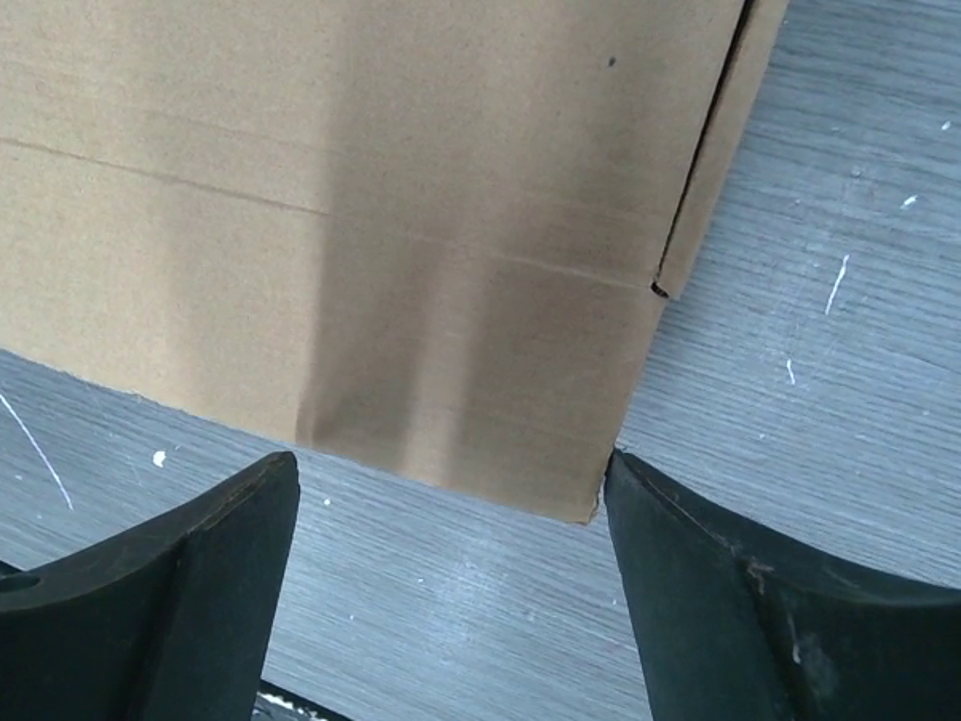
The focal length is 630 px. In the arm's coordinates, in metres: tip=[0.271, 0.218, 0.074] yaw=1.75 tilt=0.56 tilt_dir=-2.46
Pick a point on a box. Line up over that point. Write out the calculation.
Box: at (379, 230)
Spot straight below the gripper: (445, 460)
Gap right in the image: about -0.013 m
Gap up in the image: about 0.054 m
Image right, in the arm's axes = (cos(yaw), sin(yaw)) = (cos(1.75), sin(1.75)) = (-0.178, 0.984)
Image up, in the arm's axes = (-sin(yaw), cos(yaw)) = (-0.984, -0.178)
Move = gap right * image right + gap up * image up = -0.013 * (-0.178, 0.984) + 0.054 * (-0.984, -0.178) = (-0.051, -0.022) m
Goal = tip + move = (0.271, 0.218) + (-0.051, -0.022) = (0.220, 0.196) m
Length of the move = sqrt((-0.051)^2 + (-0.022)^2) = 0.056 m
Lined up before moving (within 0.02 m)? 0.056 >= 0.02, so no
